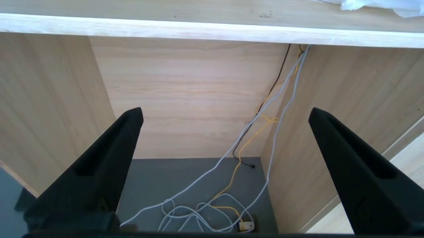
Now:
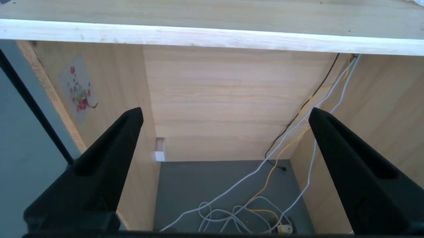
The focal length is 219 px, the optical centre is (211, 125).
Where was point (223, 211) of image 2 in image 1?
[186, 207]
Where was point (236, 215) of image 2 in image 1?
[198, 211]
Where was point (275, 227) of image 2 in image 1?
[236, 224]
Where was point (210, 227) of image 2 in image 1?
[171, 223]
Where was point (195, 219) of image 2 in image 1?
[158, 214]
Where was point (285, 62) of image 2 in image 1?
[235, 58]
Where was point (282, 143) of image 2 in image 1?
[249, 141]
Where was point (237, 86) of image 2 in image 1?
[192, 82]
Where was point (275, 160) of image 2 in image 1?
[245, 158]
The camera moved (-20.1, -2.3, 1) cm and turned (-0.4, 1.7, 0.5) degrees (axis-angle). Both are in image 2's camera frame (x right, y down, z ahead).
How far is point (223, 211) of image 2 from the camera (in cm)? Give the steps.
In image 1: (186, 207)
Lens distortion: small
Corrected for the turn = (186, 207) rotated by (0.4, -1.7, -0.5) degrees = (180, 206)
Shift in x = 180 - 223 = -43 px
Pixels from centre = 180 - 211 = -31 px
Depth = (focal length * move right - pixels from centre * move ahead) / shift = (219 * (-20.1) - (-31) * 1) / (-43) = (-4401.9 - (-31)) / (-43) = -4370.9 / (-43) = 101.6 cm
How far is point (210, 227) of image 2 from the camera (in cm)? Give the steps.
In image 1: (171, 223)
Lens distortion: small
Corrected for the turn = (171, 223) rotated by (0.4, -1.7, -0.5) degrees = (165, 222)
Shift in x = 165 - 210 = -45 px
Pixels from centre = 165 - 211 = -46 px
Depth = (focal length * move right - pixels from centre * move ahead) / shift = (219 * (-20.1) - (-46) * 1) / (-45) = (-4401.9 - (-46)) / (-45) = -4355.9 / (-45) = 96.8 cm
